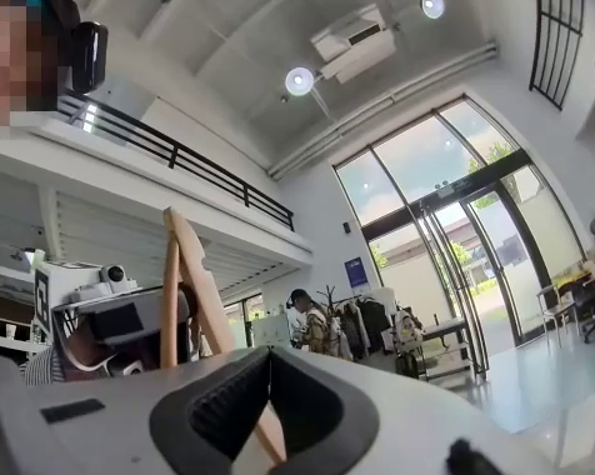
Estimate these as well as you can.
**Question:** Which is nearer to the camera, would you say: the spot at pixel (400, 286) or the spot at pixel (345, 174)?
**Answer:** the spot at pixel (400, 286)

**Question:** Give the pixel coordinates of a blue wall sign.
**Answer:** (355, 271)

